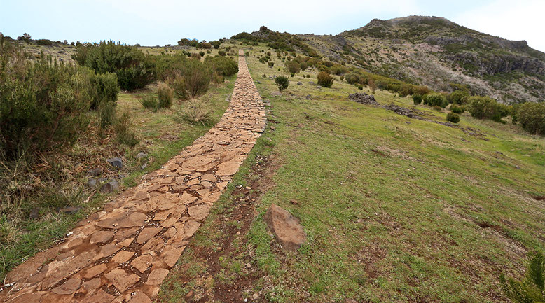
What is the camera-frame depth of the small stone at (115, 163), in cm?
422.7
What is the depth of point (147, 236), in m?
2.922
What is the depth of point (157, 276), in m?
2.354
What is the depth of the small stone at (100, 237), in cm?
280.7
